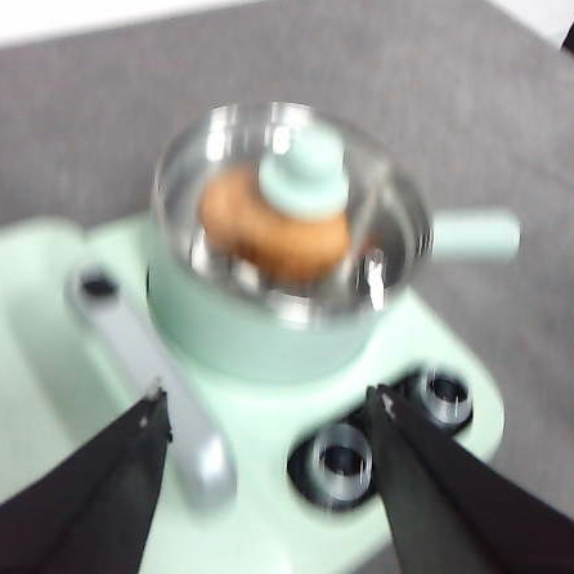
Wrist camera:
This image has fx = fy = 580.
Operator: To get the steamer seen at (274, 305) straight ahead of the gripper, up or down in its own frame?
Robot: down
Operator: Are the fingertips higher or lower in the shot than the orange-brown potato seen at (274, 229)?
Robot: lower
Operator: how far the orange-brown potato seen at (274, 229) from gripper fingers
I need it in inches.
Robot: 8.1
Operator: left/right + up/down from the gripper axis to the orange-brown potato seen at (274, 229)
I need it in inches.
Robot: 0.1 to the right, then 0.9 down
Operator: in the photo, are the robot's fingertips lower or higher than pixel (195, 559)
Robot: higher
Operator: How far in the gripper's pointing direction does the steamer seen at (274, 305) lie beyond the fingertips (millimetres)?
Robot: 148
